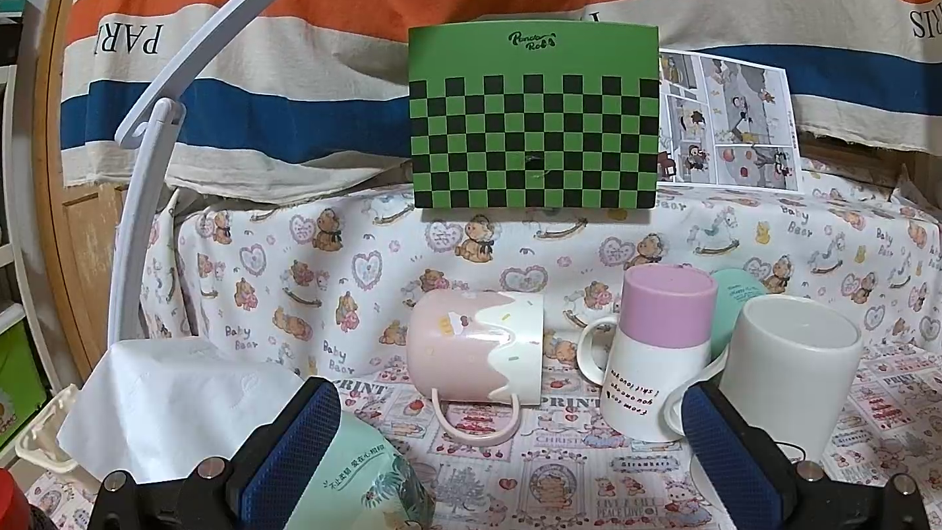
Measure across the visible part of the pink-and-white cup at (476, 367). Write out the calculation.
True size ~ 9.0 cm
Endpoints: (407, 365), (541, 370)
Size in the image = sqrt((541 - 407)**2 + (370 - 365)**2) = 134 px
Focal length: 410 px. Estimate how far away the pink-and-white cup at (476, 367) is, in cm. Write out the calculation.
Distance = focal length * true size / size in the image = 410 * 9.0 / 134 = 27.5 cm
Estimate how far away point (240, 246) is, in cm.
33.2
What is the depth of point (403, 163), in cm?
37.3
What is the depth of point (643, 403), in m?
0.240
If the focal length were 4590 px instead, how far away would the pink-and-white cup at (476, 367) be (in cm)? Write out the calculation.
Distance = focal length * true size / size in the image = 4590 * 9.0 / 134 = 308.3 cm
